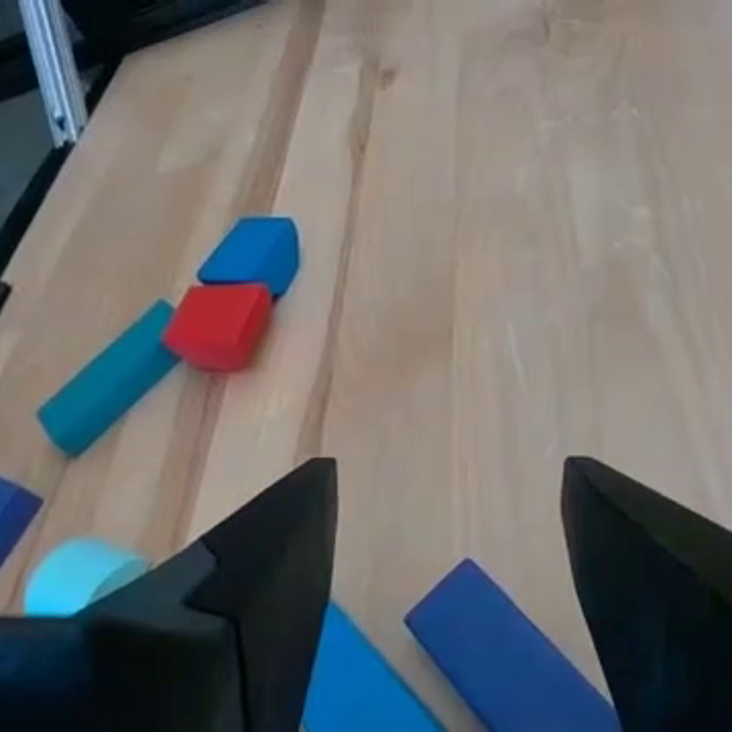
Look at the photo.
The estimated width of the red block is 4.0cm.
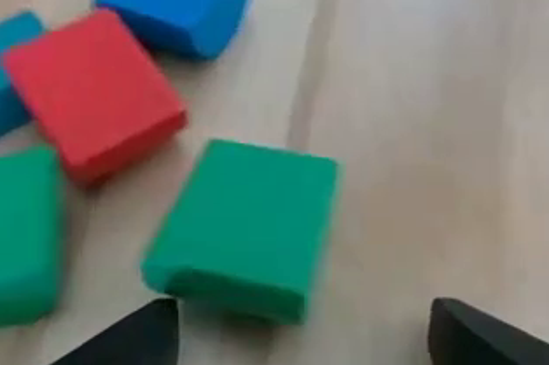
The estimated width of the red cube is 2.9cm.
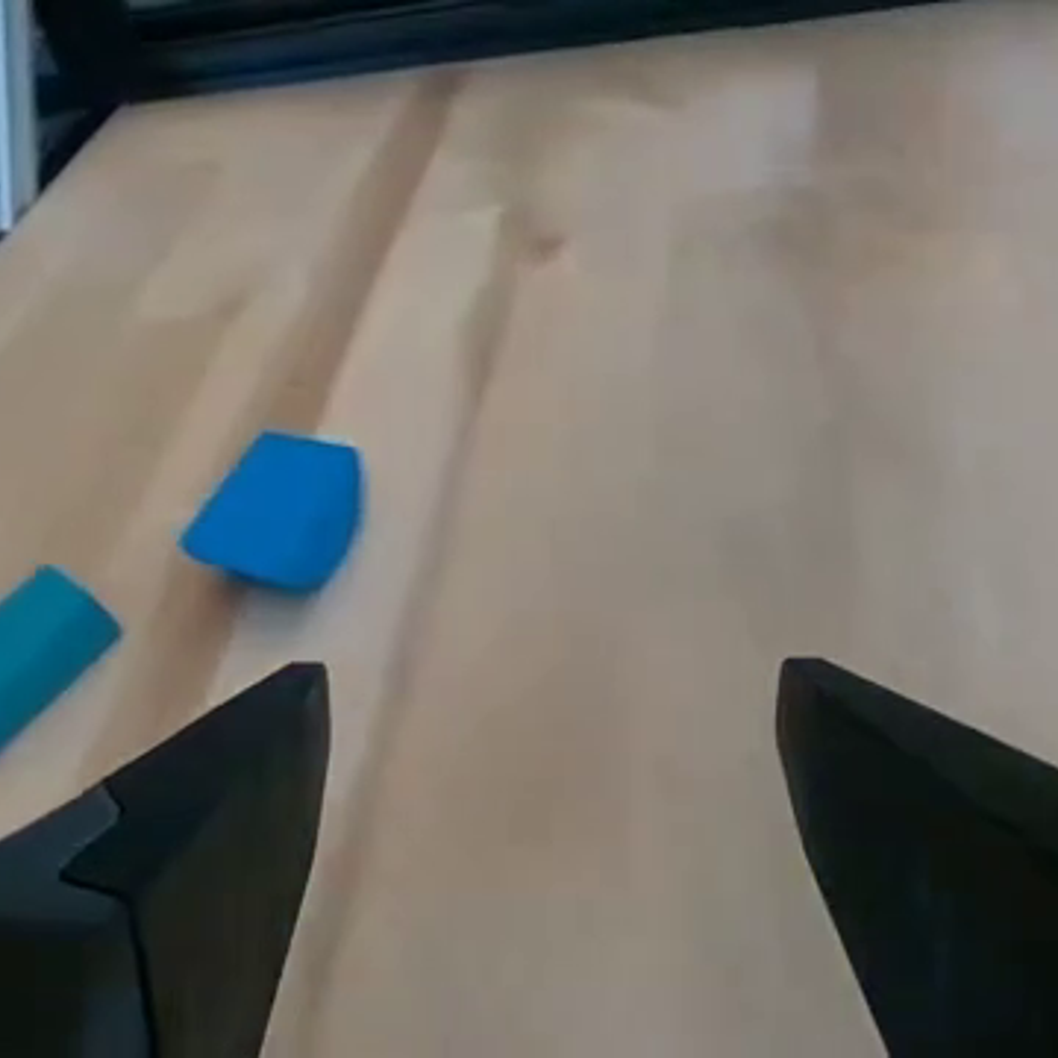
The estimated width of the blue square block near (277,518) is 3.4cm.
